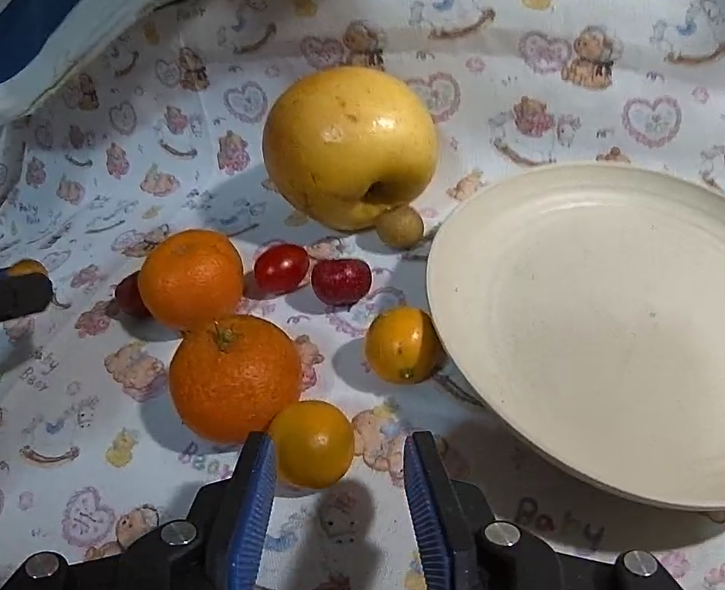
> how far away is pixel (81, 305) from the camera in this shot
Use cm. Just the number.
25.4
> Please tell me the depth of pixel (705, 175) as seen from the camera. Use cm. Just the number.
21.8
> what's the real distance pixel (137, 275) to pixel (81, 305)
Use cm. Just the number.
6.8
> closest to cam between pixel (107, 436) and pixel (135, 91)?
pixel (107, 436)
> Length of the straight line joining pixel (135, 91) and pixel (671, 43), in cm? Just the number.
38.0
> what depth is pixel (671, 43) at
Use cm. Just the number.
17.9
